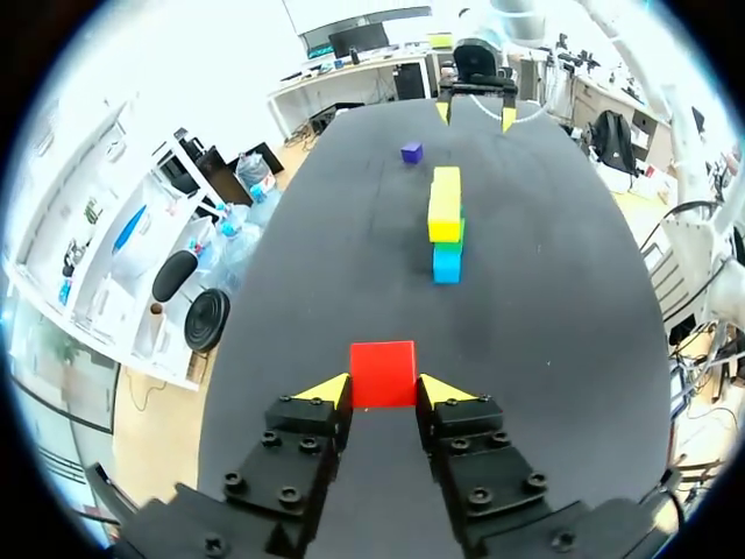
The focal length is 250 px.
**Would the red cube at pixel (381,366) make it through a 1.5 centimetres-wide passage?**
No.

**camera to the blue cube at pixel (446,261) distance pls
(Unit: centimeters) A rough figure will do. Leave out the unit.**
27

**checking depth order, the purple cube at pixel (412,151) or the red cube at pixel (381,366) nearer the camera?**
red cube

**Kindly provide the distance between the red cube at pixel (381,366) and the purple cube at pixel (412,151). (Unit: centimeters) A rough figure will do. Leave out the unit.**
41

